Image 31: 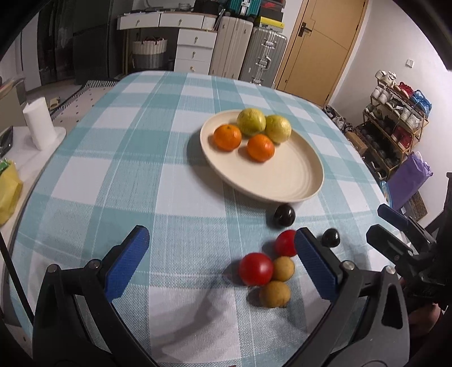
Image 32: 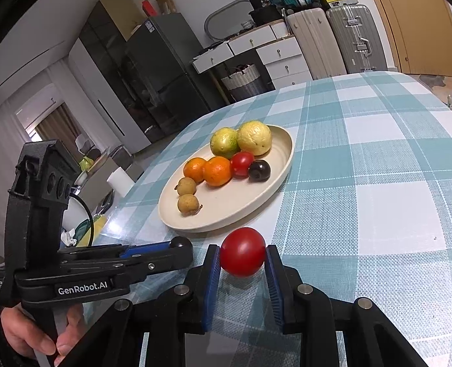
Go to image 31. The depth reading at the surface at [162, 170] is 21.0 cm.
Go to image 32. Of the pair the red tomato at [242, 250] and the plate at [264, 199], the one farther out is the plate.
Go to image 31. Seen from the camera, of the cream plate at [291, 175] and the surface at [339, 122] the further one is the surface at [339, 122].
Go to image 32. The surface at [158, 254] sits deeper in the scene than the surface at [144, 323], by 8.3 cm.
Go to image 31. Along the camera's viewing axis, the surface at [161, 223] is 16.5 cm out.
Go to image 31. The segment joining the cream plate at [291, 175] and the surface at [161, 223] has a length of 19.5 cm.
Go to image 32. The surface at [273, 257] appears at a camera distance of 10.1 cm.
